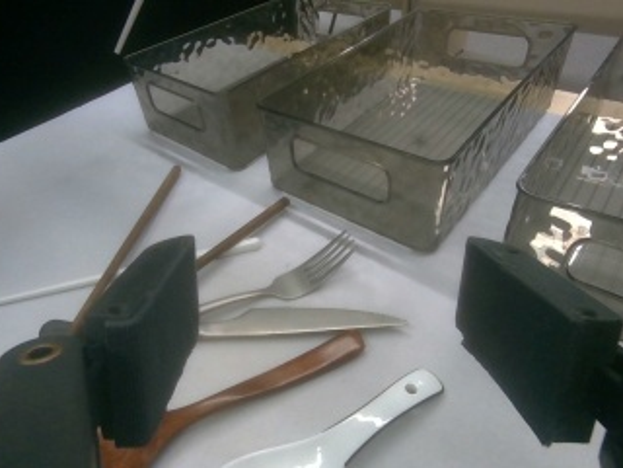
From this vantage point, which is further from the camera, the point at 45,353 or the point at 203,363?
the point at 203,363

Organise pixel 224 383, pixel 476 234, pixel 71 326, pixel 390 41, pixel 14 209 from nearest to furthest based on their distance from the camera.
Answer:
pixel 224 383
pixel 71 326
pixel 476 234
pixel 14 209
pixel 390 41

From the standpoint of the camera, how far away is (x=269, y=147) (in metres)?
0.335

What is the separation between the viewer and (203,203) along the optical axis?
0.358m

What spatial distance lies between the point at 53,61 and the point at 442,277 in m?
0.592

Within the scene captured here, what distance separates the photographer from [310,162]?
334 millimetres

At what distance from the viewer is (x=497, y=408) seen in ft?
0.713

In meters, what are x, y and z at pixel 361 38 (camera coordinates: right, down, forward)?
(0.052, -0.206, 0.446)

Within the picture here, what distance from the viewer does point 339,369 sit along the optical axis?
23.8cm

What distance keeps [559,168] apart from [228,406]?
30.8cm

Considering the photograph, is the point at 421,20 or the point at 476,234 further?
the point at 421,20

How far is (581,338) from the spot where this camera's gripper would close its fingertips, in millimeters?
60

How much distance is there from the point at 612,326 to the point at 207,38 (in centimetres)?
49.6

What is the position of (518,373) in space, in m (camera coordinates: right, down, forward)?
(0.040, 0.027, 0.084)

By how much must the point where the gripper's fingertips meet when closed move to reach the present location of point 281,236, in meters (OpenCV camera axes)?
(-0.026, -0.004, 0.209)

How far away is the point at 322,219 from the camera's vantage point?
332 millimetres

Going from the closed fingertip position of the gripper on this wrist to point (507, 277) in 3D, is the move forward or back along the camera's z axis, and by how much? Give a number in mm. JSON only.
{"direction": "back", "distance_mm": 27}

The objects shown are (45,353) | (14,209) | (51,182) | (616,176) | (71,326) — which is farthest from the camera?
(51,182)

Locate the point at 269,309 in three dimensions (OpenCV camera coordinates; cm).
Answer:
(-2.7, 4.8, 26.8)

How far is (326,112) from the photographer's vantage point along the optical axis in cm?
38.7

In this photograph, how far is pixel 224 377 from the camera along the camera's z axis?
239 mm

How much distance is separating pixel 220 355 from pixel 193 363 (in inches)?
0.65

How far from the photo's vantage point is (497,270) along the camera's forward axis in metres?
0.089

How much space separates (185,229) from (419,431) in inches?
8.77

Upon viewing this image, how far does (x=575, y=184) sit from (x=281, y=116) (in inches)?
9.29

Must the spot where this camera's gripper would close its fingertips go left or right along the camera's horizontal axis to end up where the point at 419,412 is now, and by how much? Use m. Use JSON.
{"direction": "right", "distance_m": 0.052}
